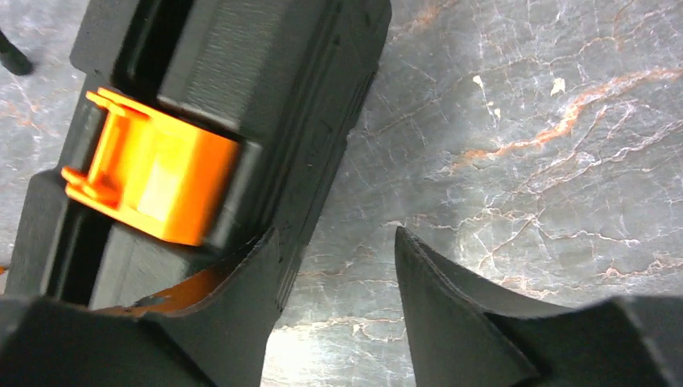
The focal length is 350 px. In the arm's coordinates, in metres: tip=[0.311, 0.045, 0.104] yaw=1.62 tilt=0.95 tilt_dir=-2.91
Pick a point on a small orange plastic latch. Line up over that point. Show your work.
Small orange plastic latch: at (152, 183)
Where the gripper would land: (371, 225)
Gap right in the picture ≈ -0.054 m
Gap up in the picture ≈ 0.020 m
Picture right, in the arm's axes = (cos(yaw), sin(yaw)) = (cos(1.62), sin(1.62)) = (-0.049, 0.999)
Picture up, in the arm's axes = (-sin(yaw), cos(yaw)) = (-0.999, -0.049)
Move = gap right × picture right + gap up × picture up = -0.054 × (-0.049, 0.999) + 0.020 × (-0.999, -0.049) = (-0.017, -0.055) m
Target = tip + move = (0.311, 0.045) + (-0.017, -0.055) = (0.294, -0.010) m
Length of the move = √((-0.017)² + (-0.055)²) = 0.058 m
Lined up before moving (within 0.02 m)? 0.058 ≥ 0.02, so no
